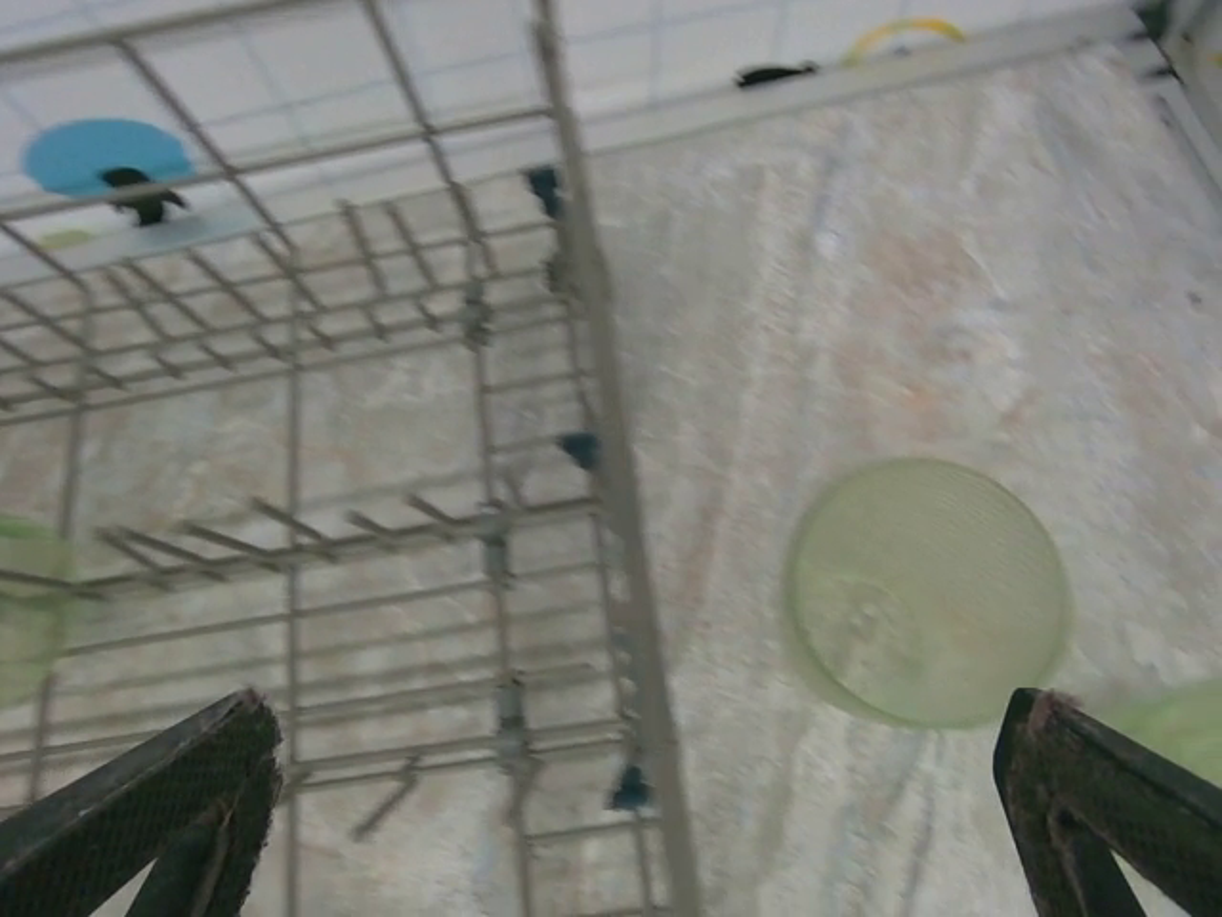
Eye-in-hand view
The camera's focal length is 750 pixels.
How wide must the gripper open to fit around the smooth green cup @ (927, 583)? Report lengths in centimeters. A rough figure will do. Tell me briefly.
=> That'd be about 8 cm.
How far back from the lens is the smooth green cup @ (927, 583)? Report lengths in centimeters. A rough figure will do. Tell me briefly.
=> 21 cm, roughly.
